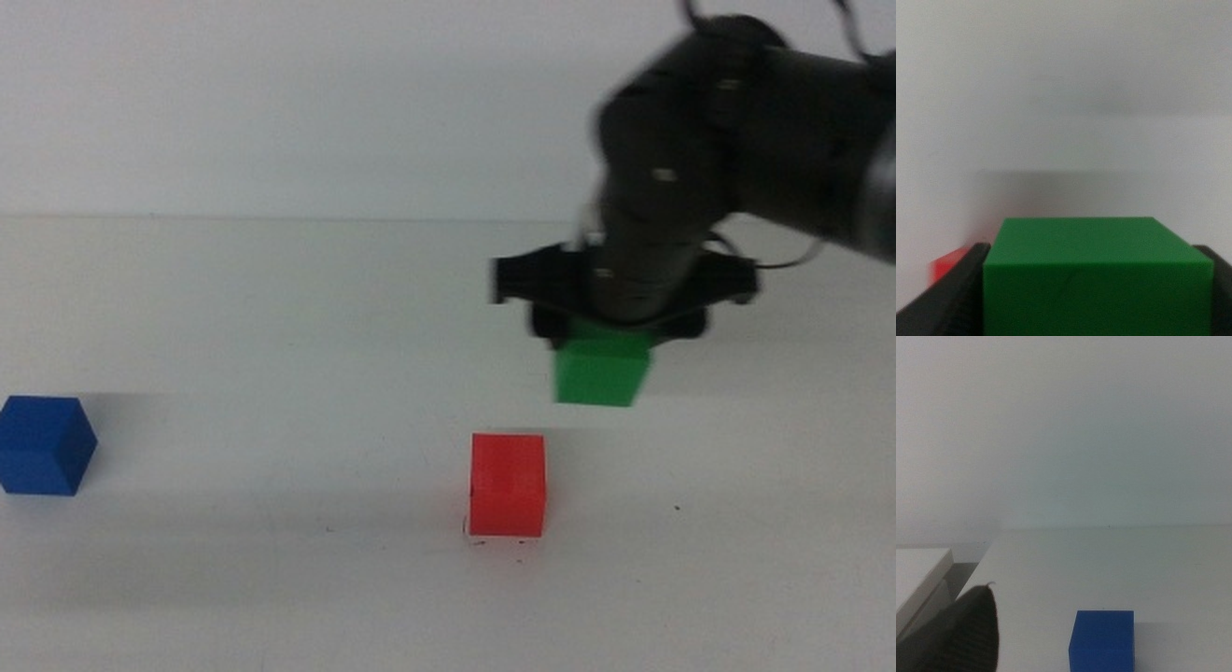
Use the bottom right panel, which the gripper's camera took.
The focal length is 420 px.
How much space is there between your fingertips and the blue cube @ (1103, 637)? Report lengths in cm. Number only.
24.4
